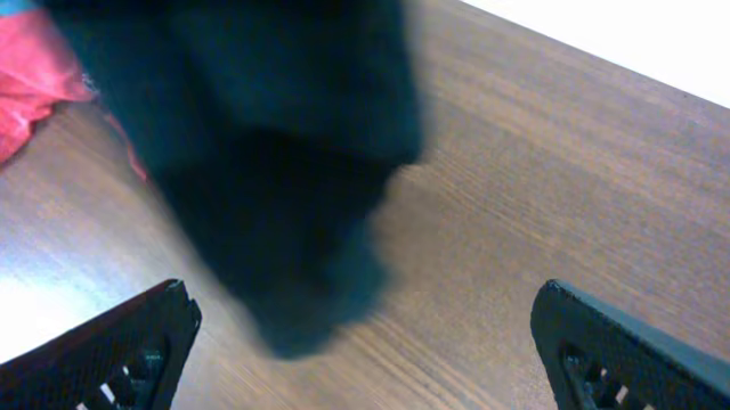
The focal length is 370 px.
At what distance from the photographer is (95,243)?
0.378 metres

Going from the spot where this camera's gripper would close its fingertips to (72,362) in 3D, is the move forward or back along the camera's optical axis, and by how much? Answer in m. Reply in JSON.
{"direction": "back", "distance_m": 0.036}

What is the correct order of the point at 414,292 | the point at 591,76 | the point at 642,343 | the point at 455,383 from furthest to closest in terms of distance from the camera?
the point at 591,76, the point at 414,292, the point at 455,383, the point at 642,343

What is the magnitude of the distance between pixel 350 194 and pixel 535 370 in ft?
0.751

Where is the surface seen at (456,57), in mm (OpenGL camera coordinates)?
(114, 176, -442)

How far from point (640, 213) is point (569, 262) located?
90 mm

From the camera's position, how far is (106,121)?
1.437ft

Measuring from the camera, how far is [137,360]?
0.078 metres

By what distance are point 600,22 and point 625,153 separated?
146mm

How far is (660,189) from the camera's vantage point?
1.186 feet

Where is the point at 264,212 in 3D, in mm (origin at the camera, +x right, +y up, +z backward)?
(-100, -9, -379)

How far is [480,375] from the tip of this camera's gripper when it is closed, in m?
0.260

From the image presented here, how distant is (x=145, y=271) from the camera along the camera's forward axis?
36.3 cm

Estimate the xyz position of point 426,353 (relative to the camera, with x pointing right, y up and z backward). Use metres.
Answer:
(0.055, -0.129, -0.318)

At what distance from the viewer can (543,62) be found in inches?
16.95

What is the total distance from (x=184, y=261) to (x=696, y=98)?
566 mm

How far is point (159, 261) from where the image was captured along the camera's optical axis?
366mm

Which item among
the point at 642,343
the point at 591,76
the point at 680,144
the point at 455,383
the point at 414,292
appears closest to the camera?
the point at 642,343

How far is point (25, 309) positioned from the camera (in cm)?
35.6

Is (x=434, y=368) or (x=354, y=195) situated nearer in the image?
(x=434, y=368)

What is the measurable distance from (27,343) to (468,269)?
417 mm

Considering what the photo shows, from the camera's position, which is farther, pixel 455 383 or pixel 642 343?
pixel 455 383

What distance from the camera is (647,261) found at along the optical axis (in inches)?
13.25

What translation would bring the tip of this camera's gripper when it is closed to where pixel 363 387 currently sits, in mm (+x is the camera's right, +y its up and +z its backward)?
(1, -121, -216)

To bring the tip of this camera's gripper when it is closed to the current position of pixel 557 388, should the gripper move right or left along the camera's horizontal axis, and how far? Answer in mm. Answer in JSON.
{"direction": "right", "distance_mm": 46}

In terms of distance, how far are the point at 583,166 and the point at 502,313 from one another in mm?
177

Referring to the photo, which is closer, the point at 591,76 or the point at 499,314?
the point at 499,314
